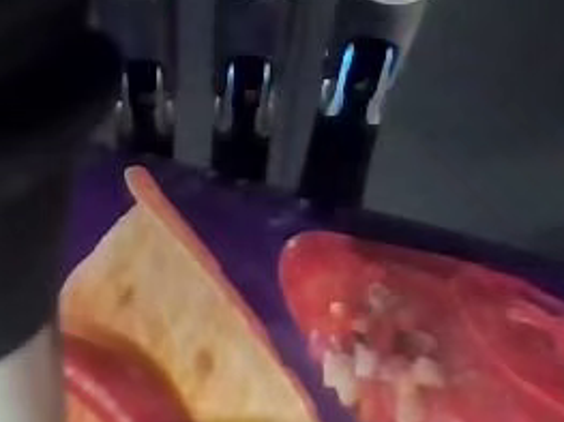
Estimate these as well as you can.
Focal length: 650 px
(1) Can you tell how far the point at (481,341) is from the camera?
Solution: 9.8 centimeters.
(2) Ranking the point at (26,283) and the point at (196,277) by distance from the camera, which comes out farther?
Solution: The point at (196,277).
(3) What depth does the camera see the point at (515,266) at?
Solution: 11.0 centimeters.
